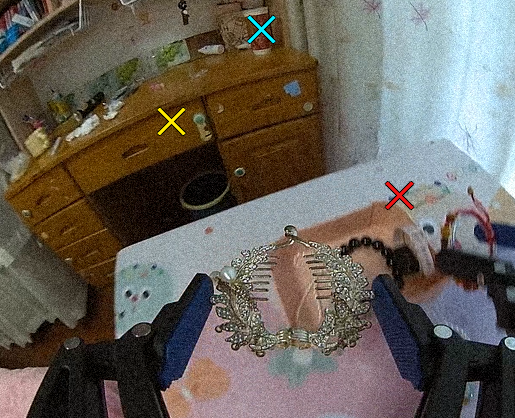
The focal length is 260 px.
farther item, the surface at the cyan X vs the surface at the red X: surface at the cyan X
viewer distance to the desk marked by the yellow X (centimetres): 69.7
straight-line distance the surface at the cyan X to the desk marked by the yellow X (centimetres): 44.1
